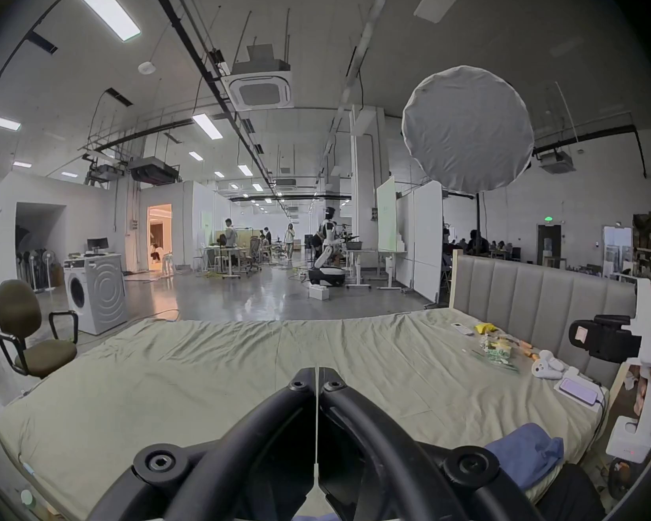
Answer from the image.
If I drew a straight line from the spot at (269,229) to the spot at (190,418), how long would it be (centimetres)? About 720.3 centimetres.
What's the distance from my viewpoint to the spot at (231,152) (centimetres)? About 689.6 centimetres.
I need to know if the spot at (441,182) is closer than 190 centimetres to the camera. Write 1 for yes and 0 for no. 1
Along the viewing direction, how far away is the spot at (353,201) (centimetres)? About 621.7 centimetres.
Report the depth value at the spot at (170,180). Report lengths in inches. About 235.1 inches.
